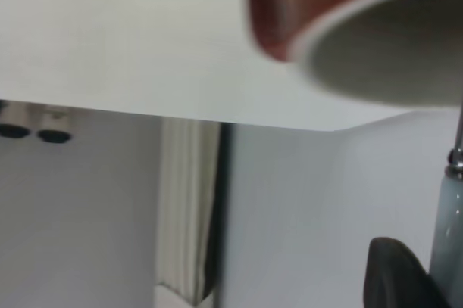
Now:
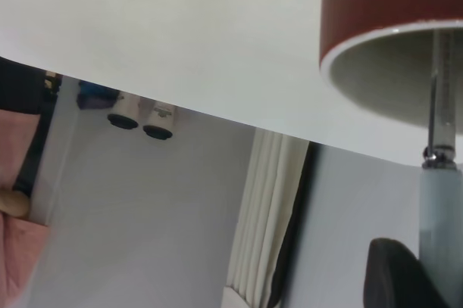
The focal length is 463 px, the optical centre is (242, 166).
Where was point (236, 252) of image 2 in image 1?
[161, 248]
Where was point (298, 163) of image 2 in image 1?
[211, 146]
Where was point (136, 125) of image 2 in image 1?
[27, 132]
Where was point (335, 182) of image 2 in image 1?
[251, 160]
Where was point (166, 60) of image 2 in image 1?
[50, 56]
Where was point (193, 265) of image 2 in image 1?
[118, 269]
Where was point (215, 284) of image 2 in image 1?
[145, 284]
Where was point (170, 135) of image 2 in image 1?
[68, 137]
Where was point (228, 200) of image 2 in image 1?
[144, 195]
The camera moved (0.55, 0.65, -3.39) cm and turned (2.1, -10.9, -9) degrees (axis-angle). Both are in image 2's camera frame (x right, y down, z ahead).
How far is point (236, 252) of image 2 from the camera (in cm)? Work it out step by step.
In image 1: (161, 248)
Lens distortion: small
Without the rotation = (161, 248) rotated by (-2.1, 10.9, 9) degrees = (236, 257)
Disparity in y = 257 − 252 = 5 px, too small to triangulate
Estimated depth ≈ 131.1 cm
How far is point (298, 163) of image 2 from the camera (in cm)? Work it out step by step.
In image 1: (211, 146)
Lens distortion: small
Without the rotation = (211, 146) rotated by (-2.1, 10.9, 9) degrees = (301, 165)
Disparity in x = 301 − 298 = 3 px, too small to triangulate
Estimated depth ≈ 122.1 cm
